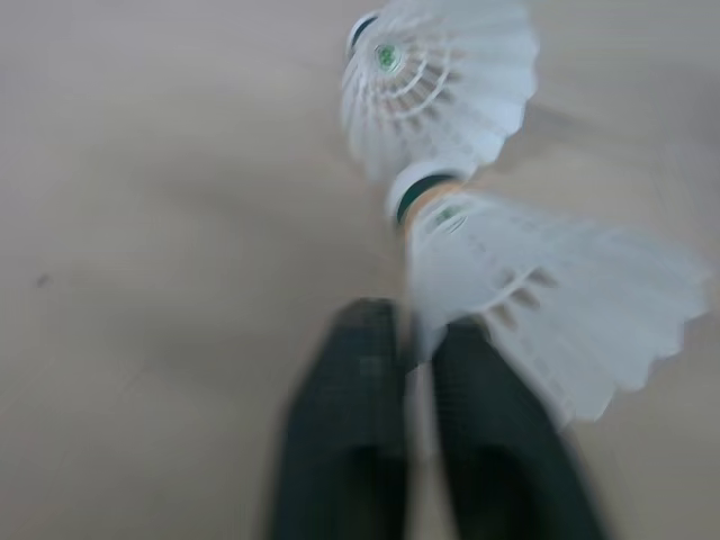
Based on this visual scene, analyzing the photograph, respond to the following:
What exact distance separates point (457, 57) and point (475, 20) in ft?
0.041

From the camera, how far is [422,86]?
15.8 cm

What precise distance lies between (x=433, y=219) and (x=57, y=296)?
0.106 m

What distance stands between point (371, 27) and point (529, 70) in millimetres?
58

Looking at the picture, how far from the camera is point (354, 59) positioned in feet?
0.537

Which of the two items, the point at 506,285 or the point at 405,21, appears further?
the point at 405,21

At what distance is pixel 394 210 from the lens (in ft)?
0.428

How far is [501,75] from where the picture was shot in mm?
155

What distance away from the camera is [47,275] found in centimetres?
12.5

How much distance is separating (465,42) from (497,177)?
48 mm

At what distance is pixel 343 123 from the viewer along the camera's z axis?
17.0cm

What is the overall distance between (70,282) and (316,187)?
0.260ft

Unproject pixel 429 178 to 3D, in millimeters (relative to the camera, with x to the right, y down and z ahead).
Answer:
(19, -27, 131)

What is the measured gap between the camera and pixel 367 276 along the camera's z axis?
12.9 cm

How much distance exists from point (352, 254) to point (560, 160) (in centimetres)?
9.0

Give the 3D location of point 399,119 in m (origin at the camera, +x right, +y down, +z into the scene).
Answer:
(0.013, -0.055, 0.160)

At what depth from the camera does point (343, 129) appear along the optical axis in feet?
0.556

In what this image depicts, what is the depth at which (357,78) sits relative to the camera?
6.42 inches

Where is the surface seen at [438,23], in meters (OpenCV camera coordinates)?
(0.026, -0.085, 0.150)

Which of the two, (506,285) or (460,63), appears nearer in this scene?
(506,285)
